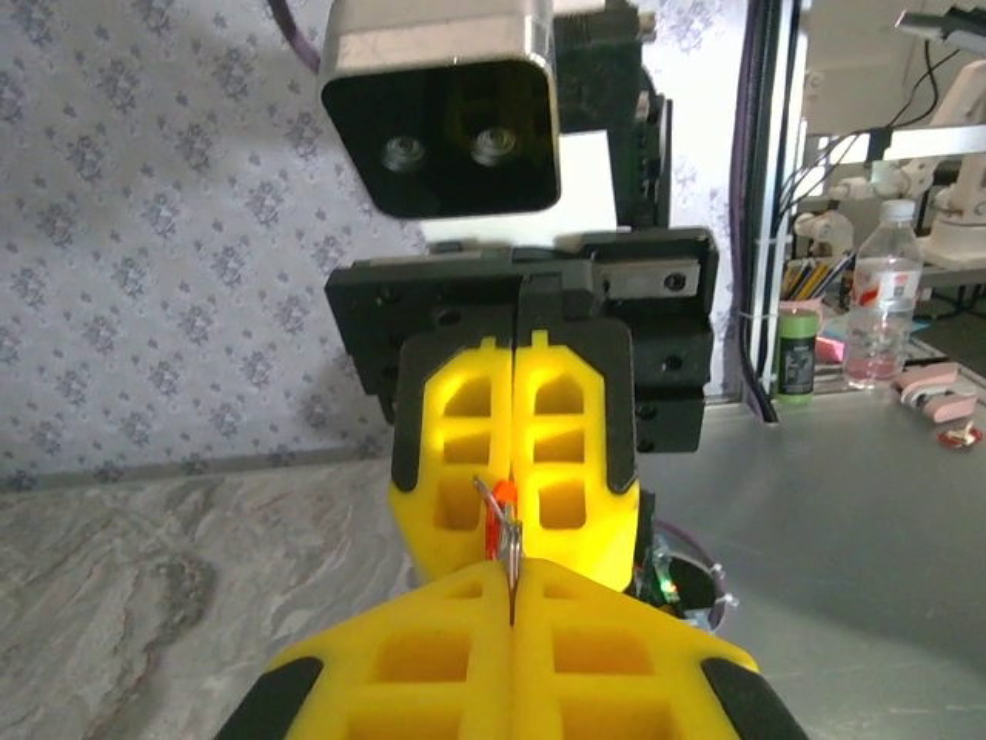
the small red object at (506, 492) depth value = 11.6 cm
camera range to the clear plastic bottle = 69.7 cm
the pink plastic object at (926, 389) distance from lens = 70.0 cm
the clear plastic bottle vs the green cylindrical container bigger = the clear plastic bottle
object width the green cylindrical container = 4.4 cm
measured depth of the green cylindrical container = 70.6 cm
